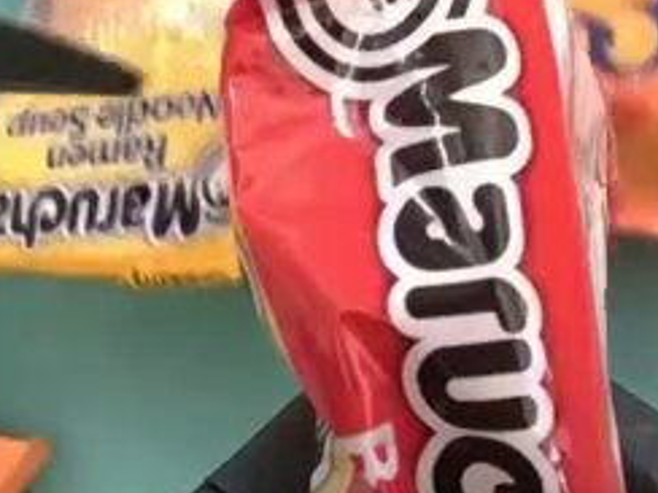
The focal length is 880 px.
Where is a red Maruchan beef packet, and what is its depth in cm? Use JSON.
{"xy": [416, 133], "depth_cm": 6.7}
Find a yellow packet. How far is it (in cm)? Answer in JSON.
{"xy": [87, 198], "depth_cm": 21.1}
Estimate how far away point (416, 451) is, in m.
0.07
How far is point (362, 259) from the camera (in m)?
0.07
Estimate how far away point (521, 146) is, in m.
0.07
